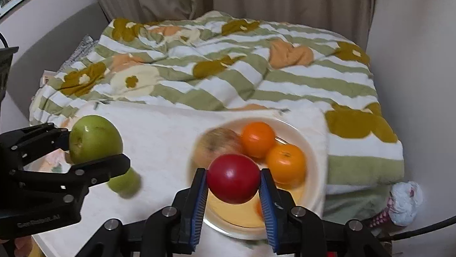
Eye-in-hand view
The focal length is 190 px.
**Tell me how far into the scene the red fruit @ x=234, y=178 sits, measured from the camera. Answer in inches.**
From where the picture was taken, the red fruit @ x=234, y=178 is about 4.1 inches away.

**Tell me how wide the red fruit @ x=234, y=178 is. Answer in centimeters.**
The width of the red fruit @ x=234, y=178 is 3.1 centimeters.

